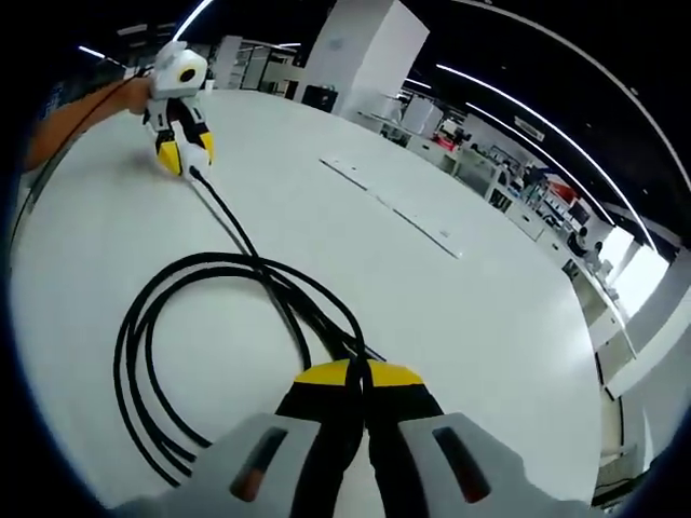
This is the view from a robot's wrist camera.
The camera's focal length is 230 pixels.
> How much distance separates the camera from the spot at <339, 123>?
It's 870 millimetres away.
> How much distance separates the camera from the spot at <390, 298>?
It's 196 millimetres away.
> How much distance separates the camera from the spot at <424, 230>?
It's 323 millimetres away.
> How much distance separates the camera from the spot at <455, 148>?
It's 2522 millimetres away.
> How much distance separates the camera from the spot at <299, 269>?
It's 183 millimetres away.
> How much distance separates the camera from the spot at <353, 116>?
It's 2525 millimetres away.
